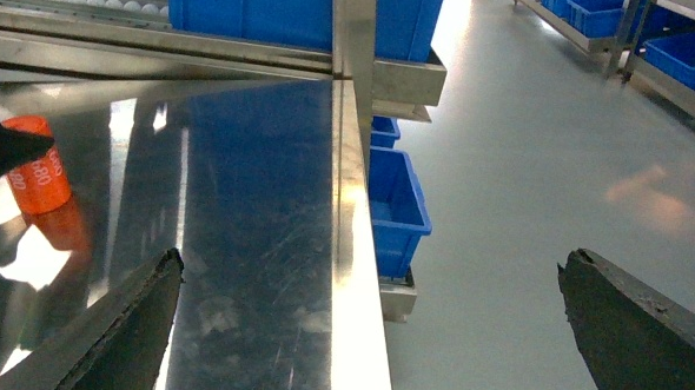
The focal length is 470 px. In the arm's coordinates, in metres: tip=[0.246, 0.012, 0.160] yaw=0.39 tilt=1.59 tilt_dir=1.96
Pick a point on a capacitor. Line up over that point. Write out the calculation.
Capacitor: at (35, 180)
Where the gripper would land: below the image
Gap right in the image ≈ -0.286 m
Gap up in the image ≈ 0.287 m
Image right, in the arm's axes = (cos(yaw), sin(yaw)) = (cos(0.39), sin(0.39)) = (0.925, 0.380)
Image up, in the arm's axes = (-sin(yaw), cos(yaw)) = (-0.380, 0.925)
Move = gap right · image right + gap up · image up = -0.286 · (0.925, 0.380) + 0.287 · (-0.380, 0.925) = (-0.374, 0.157) m
Target = tip + move = (0.246, 0.012) + (-0.374, 0.157) = (-0.128, 0.169) m
Distance to move = √((-0.374)² + 0.157²) = 0.406 m
Lined up before the move (within 0.02 m)? 0.406 ≥ 0.02, so no
